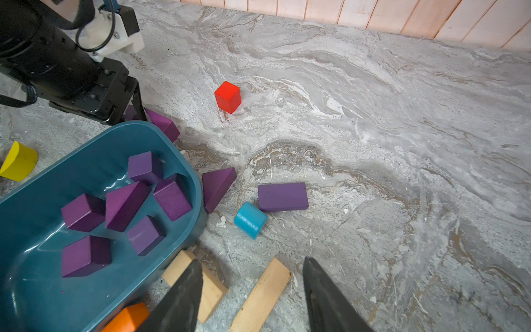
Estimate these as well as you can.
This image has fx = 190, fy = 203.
width of the red cube located at 227,92? No need to be exact. Use a full sentence. Answer: Measured across, the red cube located at 227,92 comes to 0.04 m.
I need the width of the purple brick located at 286,196. No need to be exact. Use a full sentence. Answer: To grasp the purple brick located at 286,196, the gripper must open about 0.03 m.
Can u tell how long the purple brick located at 286,196 is
No need to be exact. Use a full sentence. Answer: The longest visible dimension of the purple brick located at 286,196 is 0.06 m.
